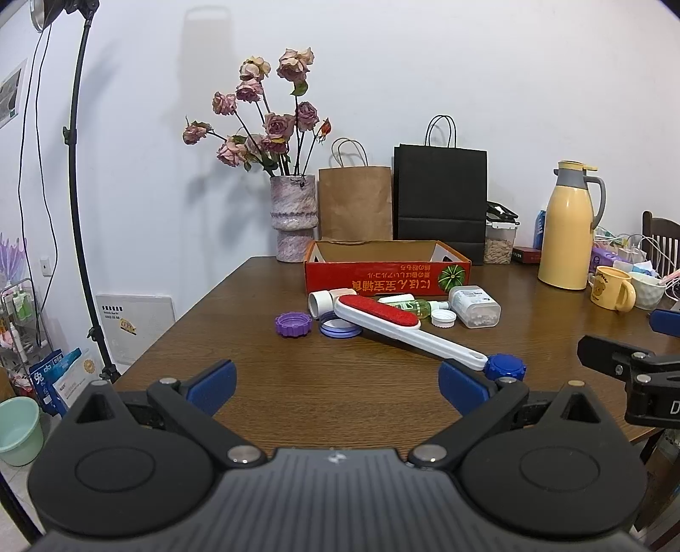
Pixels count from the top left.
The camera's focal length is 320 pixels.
In three-dimensional space, how far apart are the point at (82,298) and the point at (330,252), in centimeters? Roughly is fine. Leave out the unit.
118

In three-dimensional space, how far apart are the point at (304,70) and the point at (339,439), in centimeters? Roughly is fine. Leave out the unit.
67

In three-dimensional space, how far apart are the point at (539,86) and the point at (570,127), in centimeters? Roughly is fine. Leave out the unit.
18

How far from the camera would you say the point at (82,298) is, in centimeters? Roughly is fine. Leave out the unit.
109

